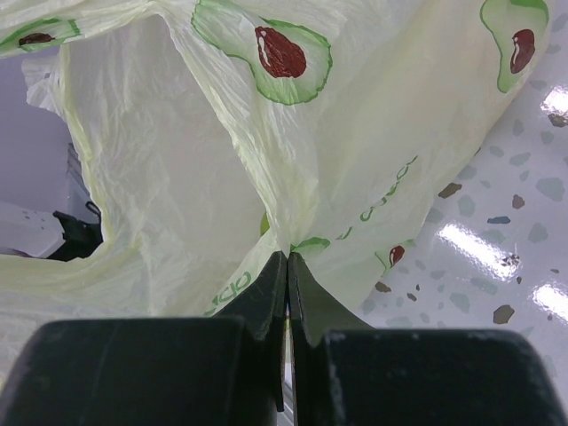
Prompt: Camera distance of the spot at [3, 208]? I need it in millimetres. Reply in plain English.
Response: The estimated depth of the spot at [3, 208] from the camera is 501 millimetres.

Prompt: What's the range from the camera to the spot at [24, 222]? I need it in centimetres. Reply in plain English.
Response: The z-distance from the camera to the spot at [24, 222] is 52.2 centimetres.

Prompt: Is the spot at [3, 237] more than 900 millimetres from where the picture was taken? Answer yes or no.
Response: no

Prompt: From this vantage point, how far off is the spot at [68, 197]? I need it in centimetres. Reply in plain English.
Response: Looking through the camera, the spot at [68, 197] is about 89.3 centimetres away.

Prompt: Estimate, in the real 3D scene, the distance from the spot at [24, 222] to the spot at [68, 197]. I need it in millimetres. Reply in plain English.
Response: The straight-line distance between the spot at [24, 222] and the spot at [68, 197] is 413 millimetres.

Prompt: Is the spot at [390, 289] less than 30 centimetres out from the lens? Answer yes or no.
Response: no

